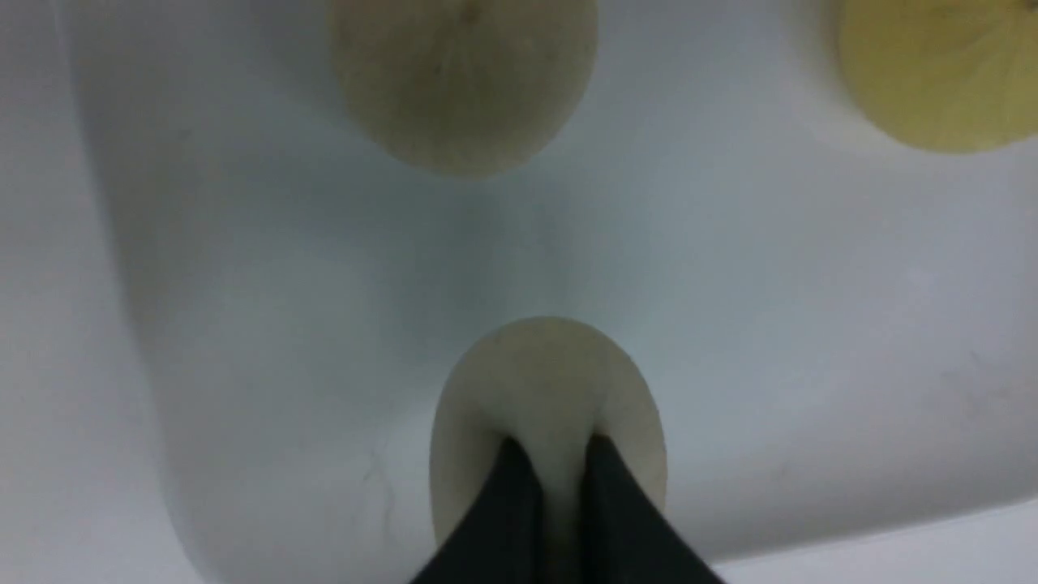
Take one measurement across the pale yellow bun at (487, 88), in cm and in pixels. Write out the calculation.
Real size ≈ 4.7 cm
Opposite edges: (343, 88), (585, 88)
Size in pixels = 585 - 343 = 242 px
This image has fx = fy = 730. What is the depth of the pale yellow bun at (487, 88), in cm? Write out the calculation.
Depth = focal length × real size / size in pixels = 730 × 4.7 / 242 = 14.2 cm
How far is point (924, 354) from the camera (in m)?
0.20
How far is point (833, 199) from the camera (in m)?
0.19
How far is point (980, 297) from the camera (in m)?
0.20
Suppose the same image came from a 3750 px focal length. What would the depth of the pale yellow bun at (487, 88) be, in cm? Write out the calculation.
Depth = focal length × real size / size in pixels = 3750 × 4.7 / 242 = 72.8 cm
